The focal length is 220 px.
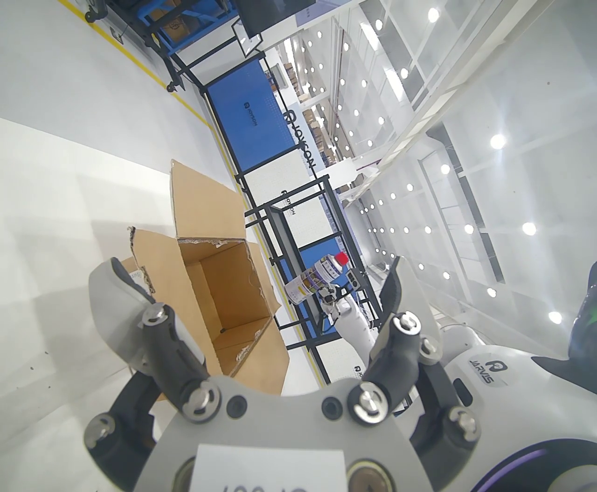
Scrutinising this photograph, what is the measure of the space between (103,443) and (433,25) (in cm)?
552.2

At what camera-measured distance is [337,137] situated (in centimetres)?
578.0

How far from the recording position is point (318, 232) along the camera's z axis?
10.841ft

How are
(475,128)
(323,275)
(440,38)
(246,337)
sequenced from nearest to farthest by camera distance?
(246,337) → (323,275) → (440,38) → (475,128)

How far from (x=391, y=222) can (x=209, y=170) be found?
207.30 inches

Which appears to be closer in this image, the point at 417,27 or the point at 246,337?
the point at 246,337

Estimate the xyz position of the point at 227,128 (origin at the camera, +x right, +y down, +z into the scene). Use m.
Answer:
(-0.892, -1.870, 3.380)

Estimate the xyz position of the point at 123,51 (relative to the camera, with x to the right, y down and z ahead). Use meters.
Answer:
(-1.414, -1.738, 1.779)

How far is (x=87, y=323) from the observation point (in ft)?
1.04

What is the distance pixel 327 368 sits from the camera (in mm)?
3358

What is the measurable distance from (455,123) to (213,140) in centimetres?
460.4

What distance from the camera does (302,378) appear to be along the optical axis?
2840 millimetres

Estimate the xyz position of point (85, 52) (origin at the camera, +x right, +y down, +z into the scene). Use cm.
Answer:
(-135.0, -133.0, 133.0)

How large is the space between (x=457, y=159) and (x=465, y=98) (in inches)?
43.35

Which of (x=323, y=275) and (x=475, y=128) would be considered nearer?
(x=323, y=275)

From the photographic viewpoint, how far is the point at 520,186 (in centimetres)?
354.2

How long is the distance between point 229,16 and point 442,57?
3446 mm

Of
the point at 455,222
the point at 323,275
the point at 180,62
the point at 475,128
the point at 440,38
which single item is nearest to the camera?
the point at 323,275

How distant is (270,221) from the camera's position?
1184 mm

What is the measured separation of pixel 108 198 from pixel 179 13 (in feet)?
9.17

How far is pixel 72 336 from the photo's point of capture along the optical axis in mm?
291

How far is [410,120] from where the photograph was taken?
4358 millimetres

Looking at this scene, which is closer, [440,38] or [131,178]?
[131,178]
